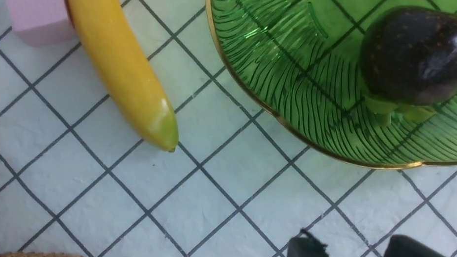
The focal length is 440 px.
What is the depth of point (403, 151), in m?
0.280
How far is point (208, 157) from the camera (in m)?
0.308
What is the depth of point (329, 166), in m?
0.305
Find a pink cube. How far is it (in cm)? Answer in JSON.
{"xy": [36, 7], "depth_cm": 28.4}
